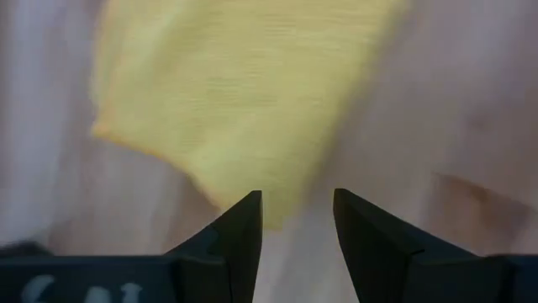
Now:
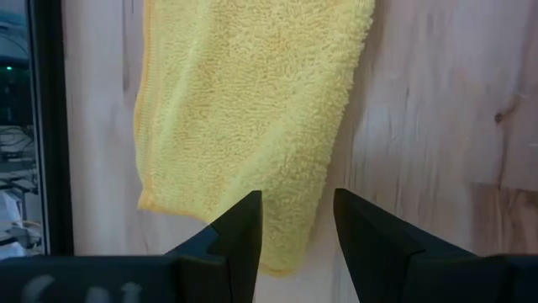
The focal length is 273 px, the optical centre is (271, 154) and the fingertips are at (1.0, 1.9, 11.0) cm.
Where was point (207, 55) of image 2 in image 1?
out of view
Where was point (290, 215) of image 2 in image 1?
[282, 184]
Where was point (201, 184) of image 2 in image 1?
[178, 124]
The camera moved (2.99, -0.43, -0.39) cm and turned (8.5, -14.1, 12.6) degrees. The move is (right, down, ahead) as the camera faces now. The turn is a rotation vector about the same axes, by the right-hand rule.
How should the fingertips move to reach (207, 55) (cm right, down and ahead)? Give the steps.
Same point in image 1: out of view, so can't triangulate
Depth by eye ≈ 14.7 cm
Right of the camera = (x - centre x) · depth / focal length = (207 - 271) · 14.7 / 273 = -3.4 cm
Down from the camera = (y - centre y) · depth / focal length = (55 - 154) · 14.7 / 273 = -5.3 cm
From the fingertips = (right, down, depth) - fingertips = (-3.4, -5.3, 14.7) - (1.0, 1.9, 11.0) = (-4.4, -7.2, 3.7) cm
If I closed now, would that point be between the fingertips? no
